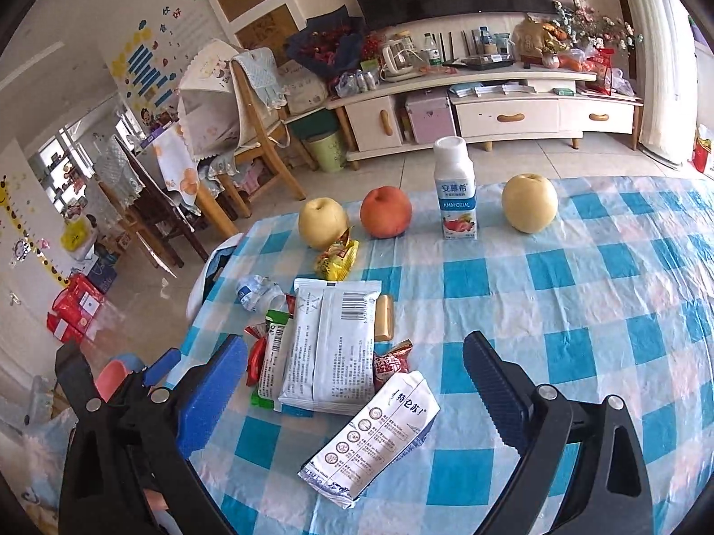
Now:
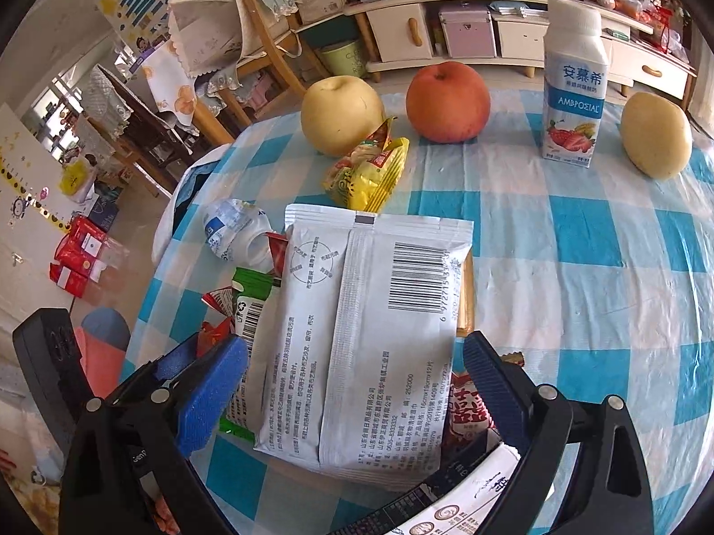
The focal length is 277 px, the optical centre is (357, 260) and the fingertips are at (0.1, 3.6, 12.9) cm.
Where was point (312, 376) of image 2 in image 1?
[309, 351]
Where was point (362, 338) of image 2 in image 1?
[330, 333]
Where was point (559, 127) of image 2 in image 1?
[448, 220]
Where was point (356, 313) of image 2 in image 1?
[327, 323]
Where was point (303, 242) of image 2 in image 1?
[303, 295]
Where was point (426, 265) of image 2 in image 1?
[357, 300]
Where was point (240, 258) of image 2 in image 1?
[265, 309]
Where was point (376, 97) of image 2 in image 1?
[343, 212]
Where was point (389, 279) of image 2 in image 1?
[341, 307]
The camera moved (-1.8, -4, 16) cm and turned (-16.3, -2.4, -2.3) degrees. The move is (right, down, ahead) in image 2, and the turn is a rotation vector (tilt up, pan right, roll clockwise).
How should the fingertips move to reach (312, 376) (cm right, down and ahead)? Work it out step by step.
Match in image 1: (309, 351)
Lens distortion: small
With the camera's turn undone = (309, 351) rotated by (16.3, 2.4, 2.3) degrees = (321, 267)
Disparity in y = 267 − 376 = -109 px
Pixels from centre = 267 − 260 = 7 px
Depth = (focal length × move down − pixels from centre × move ahead) / disparity = (277 × (-4) − 7 × 16) / (-109) = (-1108 − 112) / (-109) = -1220 / (-109) = 11.2 cm
Right of the camera ≈ -2.0 cm
Down from the camera ≈ 5.1 cm
Offset = (right, down, depth) − fingertips = (-2.0, 5.1, 11.2) − (0.1, 3.6, 12.9) = (-2.1, 1.5, -1.7) cm
Between the fingers? maybe
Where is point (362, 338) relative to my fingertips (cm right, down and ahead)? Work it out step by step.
Match in image 1: (330, 333)
Lens distortion: small
With the camera's turn undone = (330, 333) rotated by (16.3, 2.4, 2.3) degrees = (341, 252)
Disparity in y = 252 − 338 = -86 px
Pixels from centre = 252 − 260 = -8 px
Depth = (focal length × move down − pixels from centre × move ahead) / disparity = (277 × (-4) − (-8) × 16) / (-86) = (-1108 − (-128)) / (-86) = -980 / (-86) = 11.4 cm
Right of the camera = (x − centre x) × depth / focal length = (362 − 357) × 11.4 / 277 = 0.2 cm
Down from the camera = (y − centre y) × depth / focal length = (338 − 260) × 11.4 / 277 = 3.2 cm
Offset = (right, down, depth) − fingertips = (0.2, 3.2, 11.4) − (0.1, 3.6, 12.9) = (0.1, -0.4, -1.5) cm
Between the fingers? yes
